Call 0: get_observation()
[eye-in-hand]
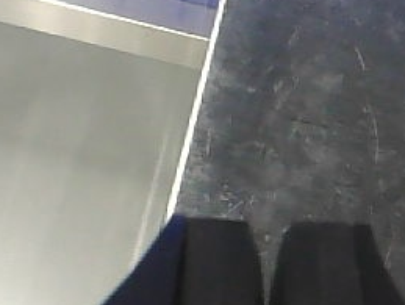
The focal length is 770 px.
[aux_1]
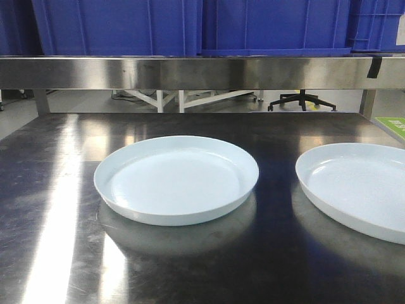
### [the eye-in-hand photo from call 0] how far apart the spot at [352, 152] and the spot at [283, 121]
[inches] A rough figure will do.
1in

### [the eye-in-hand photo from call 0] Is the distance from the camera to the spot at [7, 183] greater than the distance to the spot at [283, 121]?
yes

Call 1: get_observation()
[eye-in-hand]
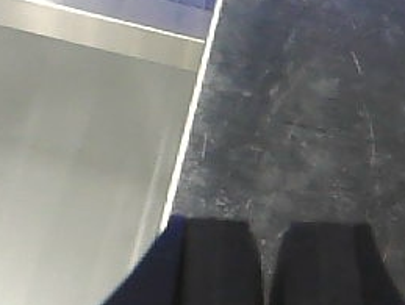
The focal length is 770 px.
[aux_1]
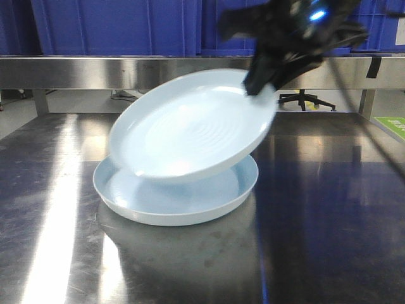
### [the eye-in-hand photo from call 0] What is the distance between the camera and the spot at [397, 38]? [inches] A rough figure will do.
11in

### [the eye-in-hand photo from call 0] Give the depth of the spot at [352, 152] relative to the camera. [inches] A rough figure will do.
10in

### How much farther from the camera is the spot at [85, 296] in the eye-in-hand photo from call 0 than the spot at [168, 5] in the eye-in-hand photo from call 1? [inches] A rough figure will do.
12in

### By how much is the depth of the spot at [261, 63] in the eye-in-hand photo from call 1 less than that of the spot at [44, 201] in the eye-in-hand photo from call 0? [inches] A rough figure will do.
33in

